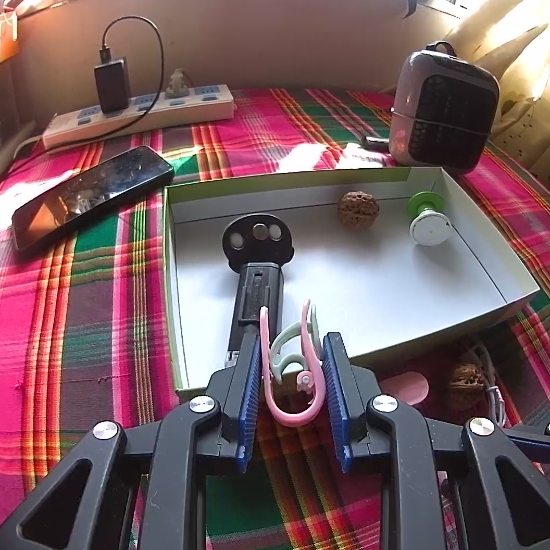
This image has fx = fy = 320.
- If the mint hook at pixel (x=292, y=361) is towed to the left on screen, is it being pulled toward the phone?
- yes
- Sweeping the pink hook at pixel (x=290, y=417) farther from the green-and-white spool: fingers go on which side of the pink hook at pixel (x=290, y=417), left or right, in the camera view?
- right
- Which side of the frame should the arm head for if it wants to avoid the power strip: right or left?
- right
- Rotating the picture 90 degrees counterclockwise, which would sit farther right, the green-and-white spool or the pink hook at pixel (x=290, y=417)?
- the pink hook
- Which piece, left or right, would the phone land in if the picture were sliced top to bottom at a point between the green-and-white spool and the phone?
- left
